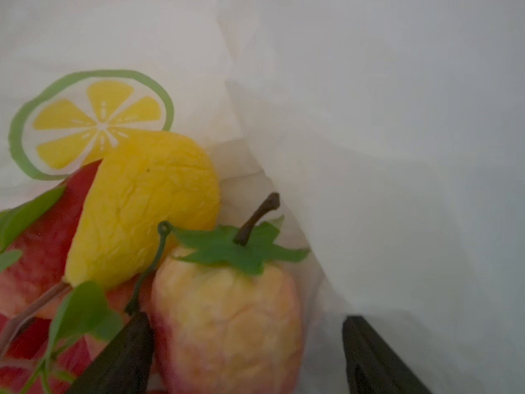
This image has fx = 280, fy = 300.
If your eyes travel up the frame, which of the strawberry at pixel (225, 340) or the lemon at pixel (142, 208) is the final one they meet? the lemon
If you stood where the camera is, facing the same way, which way, left or right, would you turn your head to look straight at the plastic bag at pixel (421, 100)? right
If the strawberry at pixel (225, 340) and the lemon at pixel (142, 208) were both pushed leftward across the camera's view, which of the lemon at pixel (142, 208) or the strawberry at pixel (225, 340) would be in the lead? the lemon
If you cropped inward from the left edge of this photo, which would be cut off first, the lemon at pixel (142, 208) or the strawberry at pixel (225, 340)? the lemon
